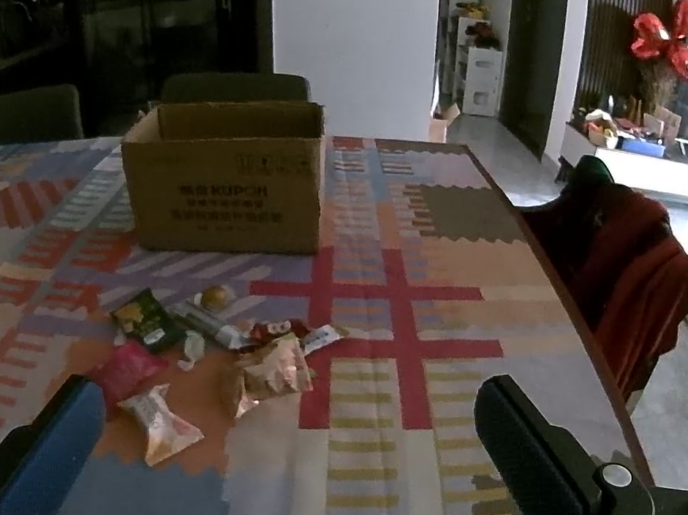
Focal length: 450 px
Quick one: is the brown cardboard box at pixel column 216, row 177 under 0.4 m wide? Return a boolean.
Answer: true
